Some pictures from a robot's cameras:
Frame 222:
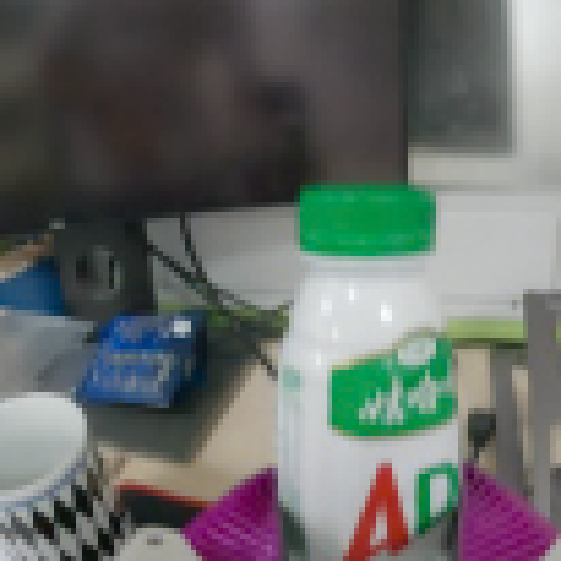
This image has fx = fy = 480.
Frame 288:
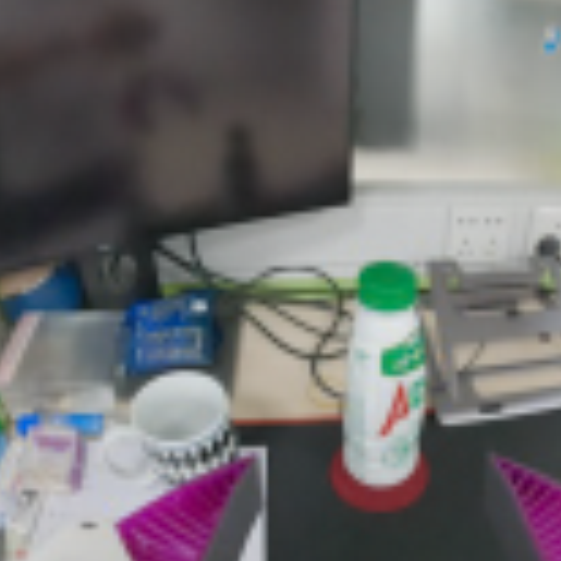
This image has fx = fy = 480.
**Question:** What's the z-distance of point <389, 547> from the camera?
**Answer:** Approximately 33.1 centimetres.

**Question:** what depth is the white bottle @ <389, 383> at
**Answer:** Its depth is about 32.0 centimetres.

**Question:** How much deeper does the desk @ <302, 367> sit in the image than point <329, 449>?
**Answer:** The desk @ <302, 367> is farther by 11.2 centimetres.

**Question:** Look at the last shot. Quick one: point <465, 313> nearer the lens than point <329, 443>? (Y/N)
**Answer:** N

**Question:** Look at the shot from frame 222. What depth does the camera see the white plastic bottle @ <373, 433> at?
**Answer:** Around 9.9 centimetres.

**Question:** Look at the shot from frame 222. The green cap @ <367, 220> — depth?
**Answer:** Depth: 9.9 centimetres.

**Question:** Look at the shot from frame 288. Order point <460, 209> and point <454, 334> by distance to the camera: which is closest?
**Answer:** Going with point <454, 334>.

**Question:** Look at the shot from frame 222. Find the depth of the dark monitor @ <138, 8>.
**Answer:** Approximately 29.8 centimetres.

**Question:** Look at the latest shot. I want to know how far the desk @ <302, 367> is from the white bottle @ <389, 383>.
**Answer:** About 22.8 centimetres.

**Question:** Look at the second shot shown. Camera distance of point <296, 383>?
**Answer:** The depth is 51.8 centimetres.

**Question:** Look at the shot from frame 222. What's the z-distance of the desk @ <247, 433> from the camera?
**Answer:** Approximately 35.1 centimetres.

